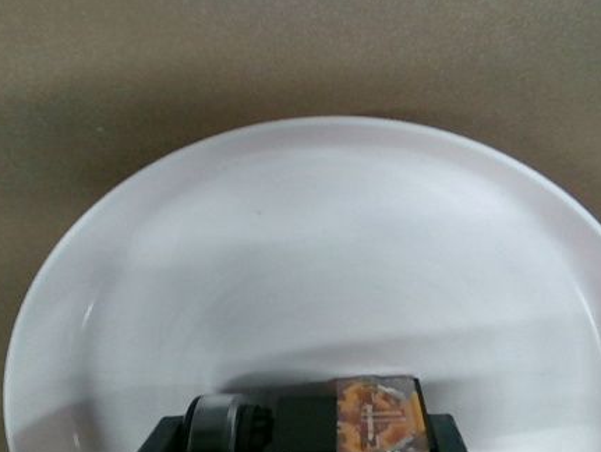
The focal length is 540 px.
Q: Give the depth of the spot at (4, 57) relative to the camera. In cm, please.
A: 14.5cm
Q: Find a white plate. Give the pixel, then the depth in cm.
A: (339, 237), 14.7cm
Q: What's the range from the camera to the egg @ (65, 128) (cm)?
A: not visible
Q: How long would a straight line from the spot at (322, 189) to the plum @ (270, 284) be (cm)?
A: can't see any plum
